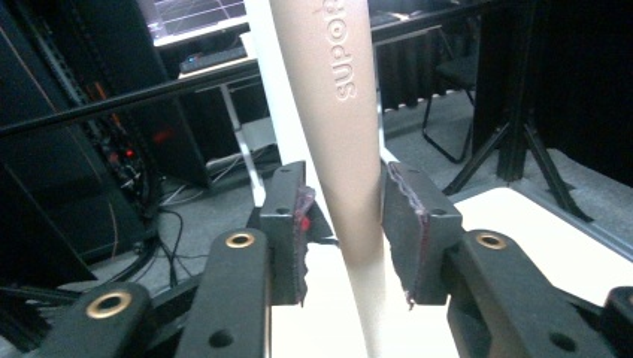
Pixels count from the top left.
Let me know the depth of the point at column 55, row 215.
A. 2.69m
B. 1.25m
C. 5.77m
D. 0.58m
B. 1.25m
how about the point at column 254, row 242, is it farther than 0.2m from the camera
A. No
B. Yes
A. No
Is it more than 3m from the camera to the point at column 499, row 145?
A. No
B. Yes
A. No
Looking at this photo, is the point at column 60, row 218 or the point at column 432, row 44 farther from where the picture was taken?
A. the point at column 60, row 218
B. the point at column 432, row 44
B. the point at column 432, row 44
